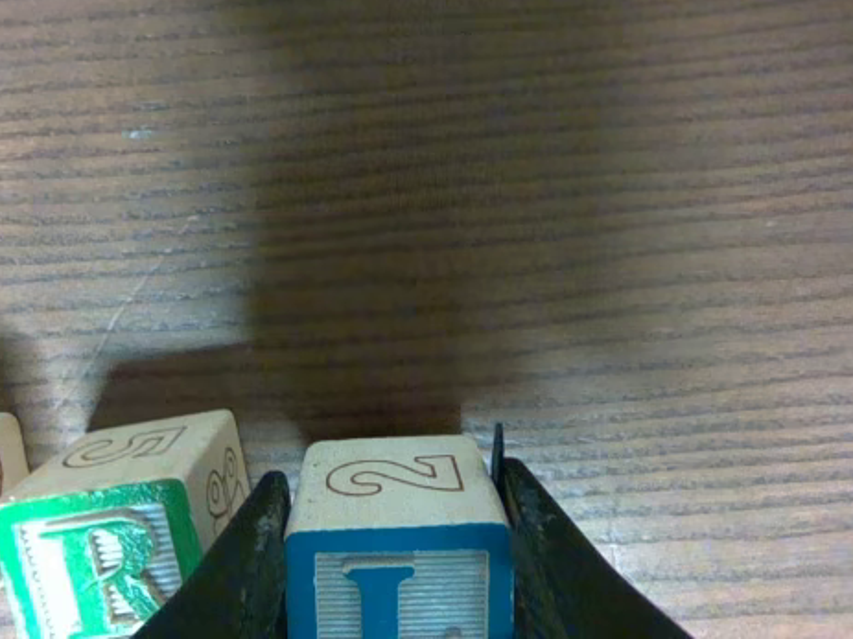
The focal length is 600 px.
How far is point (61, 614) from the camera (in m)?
0.09
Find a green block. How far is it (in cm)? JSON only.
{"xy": [98, 547], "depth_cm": 8.5}
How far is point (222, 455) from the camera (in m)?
0.10
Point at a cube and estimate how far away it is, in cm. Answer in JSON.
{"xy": [397, 534], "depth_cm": 7.2}
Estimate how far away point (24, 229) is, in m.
0.11
